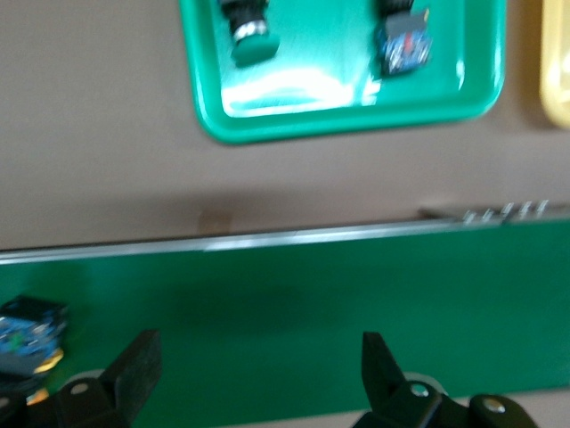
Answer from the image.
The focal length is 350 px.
Rotate the picture 90 degrees clockwise: which edge, bottom or top, is the yellow tray seen at 555,80 now closer to?
Bottom.
Hooking the yellow tray seen at 555,80 and towing it leftward across the picture would take it which way, away from the centre or toward the centre?
Toward the centre.
